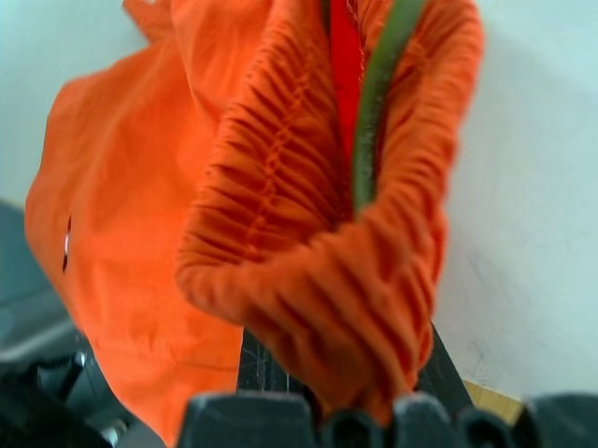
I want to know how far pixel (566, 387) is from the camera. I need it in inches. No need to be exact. approx. 7 in
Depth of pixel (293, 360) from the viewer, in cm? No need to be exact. approx. 8 cm
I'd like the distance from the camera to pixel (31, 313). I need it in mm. approx. 442 mm
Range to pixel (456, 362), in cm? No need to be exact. approx. 19 cm
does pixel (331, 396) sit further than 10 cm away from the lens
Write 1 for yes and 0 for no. 0
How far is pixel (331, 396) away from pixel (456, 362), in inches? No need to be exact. approx. 5 in
